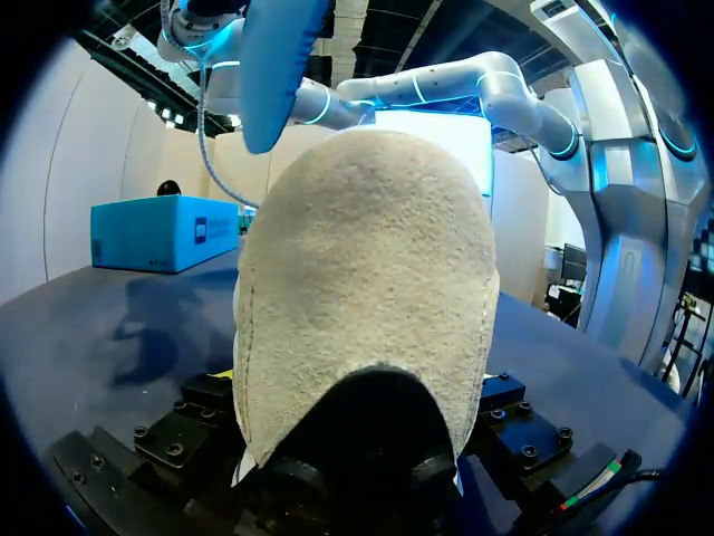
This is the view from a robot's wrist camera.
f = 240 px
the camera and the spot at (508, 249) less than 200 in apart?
yes

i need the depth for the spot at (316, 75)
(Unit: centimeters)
about 341.8 cm

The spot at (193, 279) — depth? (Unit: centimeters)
about 31.9 cm

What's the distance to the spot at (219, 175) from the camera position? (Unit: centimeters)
about 221.3 cm

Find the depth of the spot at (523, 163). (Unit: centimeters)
about 192.1 cm

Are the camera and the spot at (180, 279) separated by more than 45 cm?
no

